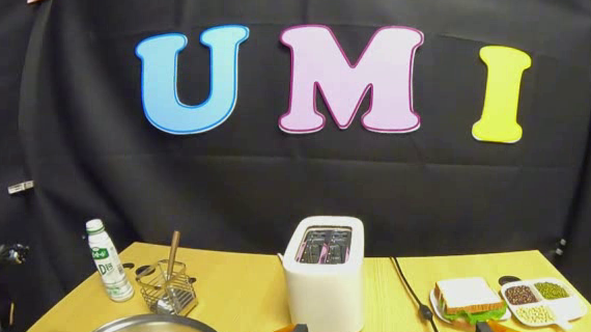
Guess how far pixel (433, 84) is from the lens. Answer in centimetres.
about 78.8 centimetres
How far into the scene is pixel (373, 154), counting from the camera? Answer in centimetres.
about 85.1 centimetres
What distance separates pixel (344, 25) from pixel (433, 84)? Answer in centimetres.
about 29.3 centimetres
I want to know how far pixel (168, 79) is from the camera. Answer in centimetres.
about 85.8 centimetres
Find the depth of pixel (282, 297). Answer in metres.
about 0.642 metres
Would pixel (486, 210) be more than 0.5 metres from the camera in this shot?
yep
